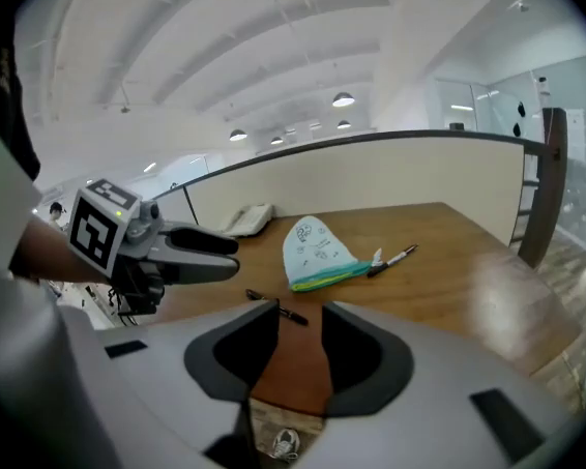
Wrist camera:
> Is the surface at (323, 188) nearer the camera than the light blue pencil pouch at pixel (320, 252), or is it the reverse?
light blue pencil pouch at pixel (320, 252)
> The surface at (318, 202) is it farther from camera than the surface at (226, 162)? Write 1 for yes and 0 for no.
0
> Verify: the surface at (158, 185) has smaller depth from the camera than the surface at (315, 221). Write 1 for yes and 0 for no.
0
> How far into the scene is the surface at (239, 99), counting from the camera? Answer in centimeters.
340
> How far off is the light blue pencil pouch at pixel (320, 252) from the surface at (158, 185)? Answer in centimeters.
566
> How far does the surface at (317, 109) lie from the point of view of this shot? Answer in centimeters.
417
